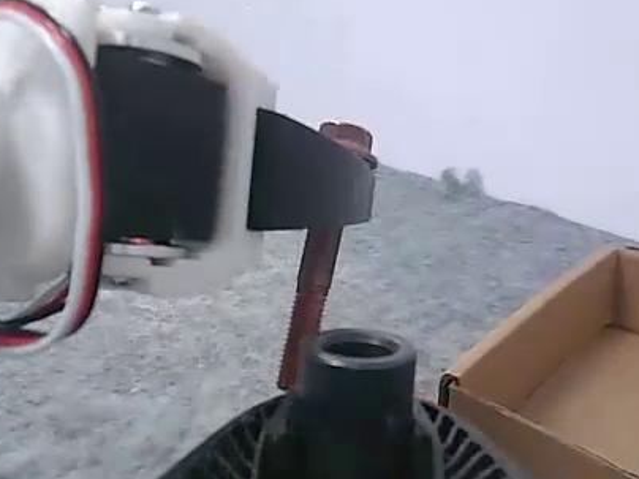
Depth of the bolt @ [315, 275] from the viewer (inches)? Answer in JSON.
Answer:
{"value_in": 7.2}
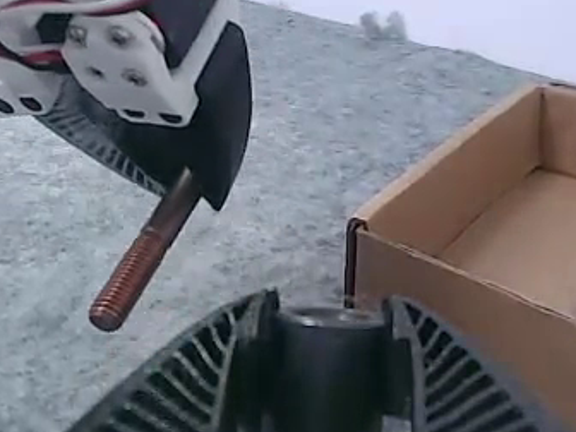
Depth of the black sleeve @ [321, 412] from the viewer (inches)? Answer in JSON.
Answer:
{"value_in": 4.7}
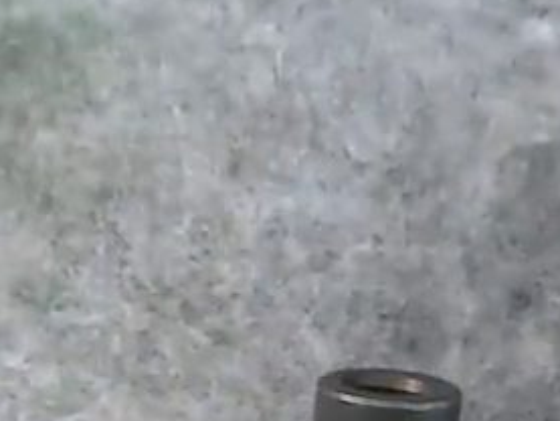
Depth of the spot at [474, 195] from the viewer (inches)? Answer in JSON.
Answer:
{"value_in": 5.4}
